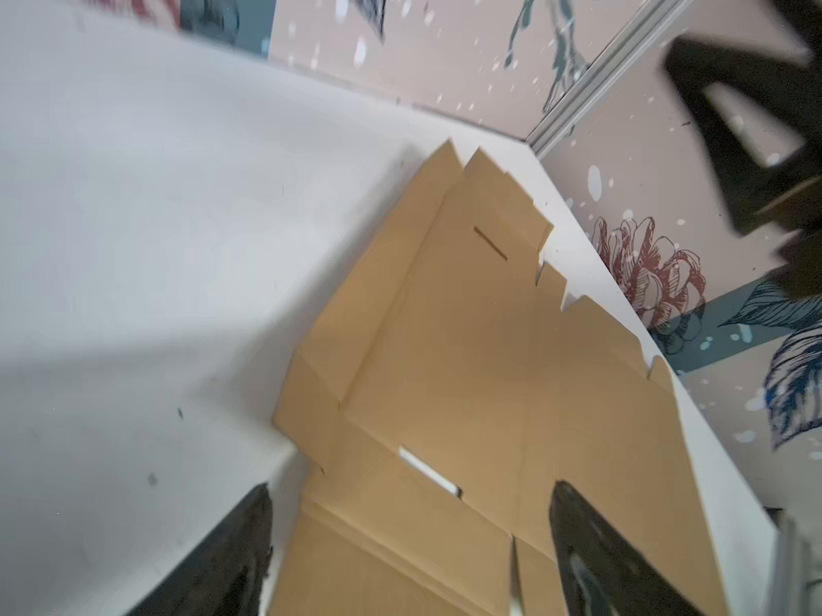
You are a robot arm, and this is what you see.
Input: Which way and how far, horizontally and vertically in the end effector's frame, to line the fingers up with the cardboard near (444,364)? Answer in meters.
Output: 0.030 meters to the right / 0.091 meters down.
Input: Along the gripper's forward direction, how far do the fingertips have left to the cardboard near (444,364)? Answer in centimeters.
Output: 17.9 centimeters.
